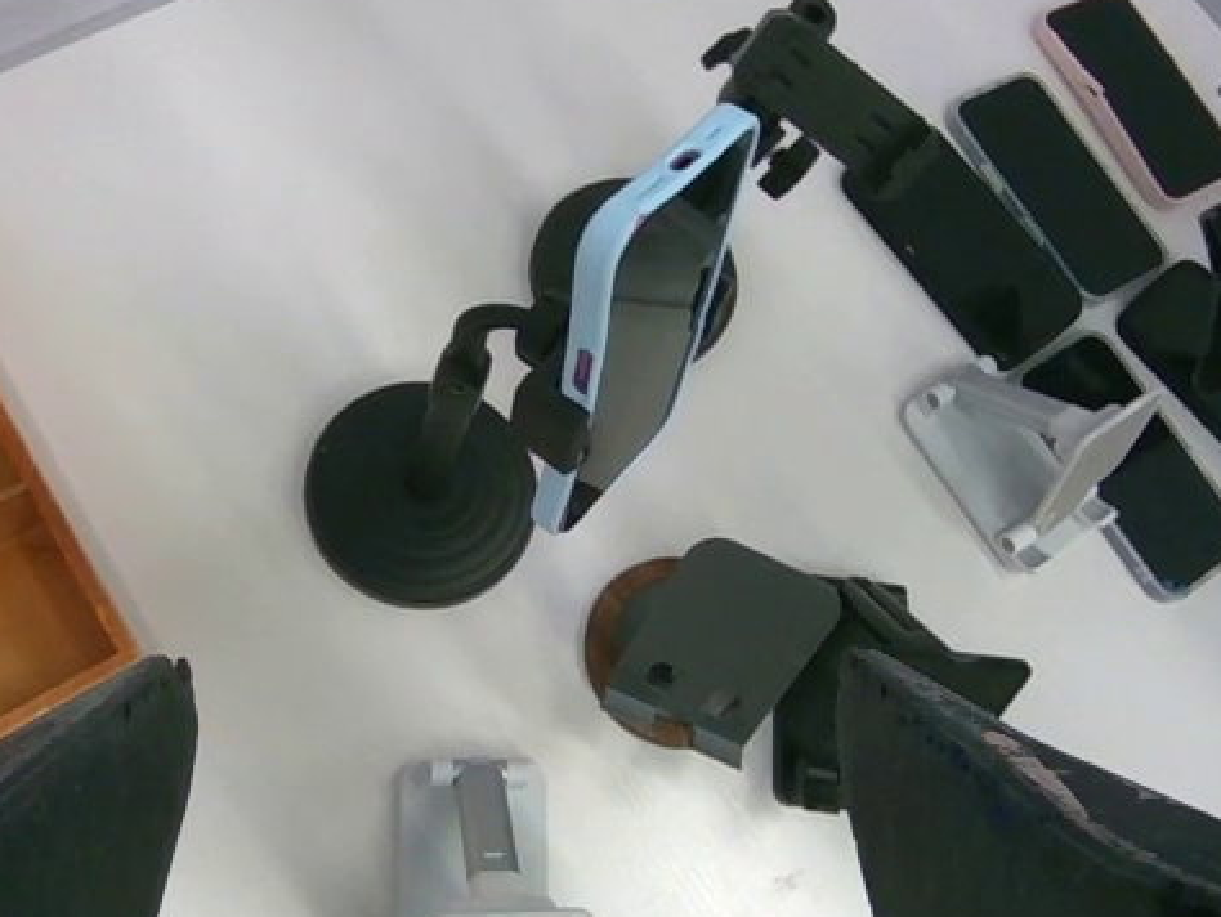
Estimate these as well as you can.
Q: After a vertical flip (top swapped with bottom), which half of the image would the black phone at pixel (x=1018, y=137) be in, left or right?
Options: right | left
A: right
Q: Does a rightward nudge carry the black phone away from the centre or toward the centre of the image?
Options: toward the centre | away from the centre
A: away from the centre
